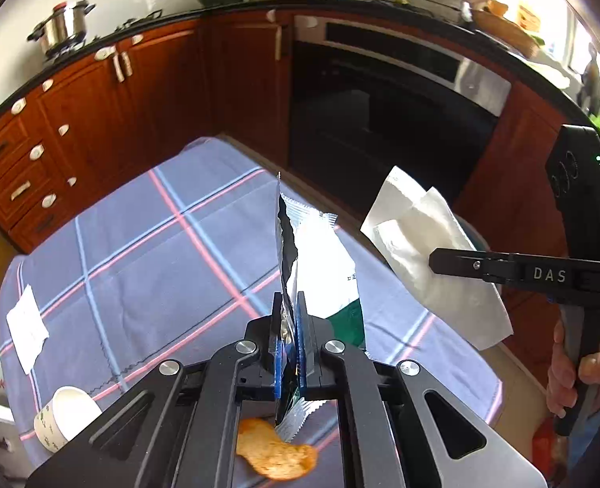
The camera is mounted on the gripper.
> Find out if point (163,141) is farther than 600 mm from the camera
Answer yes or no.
Yes
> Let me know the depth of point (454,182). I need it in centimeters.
48.1
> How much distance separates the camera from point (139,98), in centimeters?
68.6
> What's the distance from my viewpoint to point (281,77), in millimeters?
649
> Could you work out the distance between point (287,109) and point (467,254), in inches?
30.4
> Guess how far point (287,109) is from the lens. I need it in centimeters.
73.5
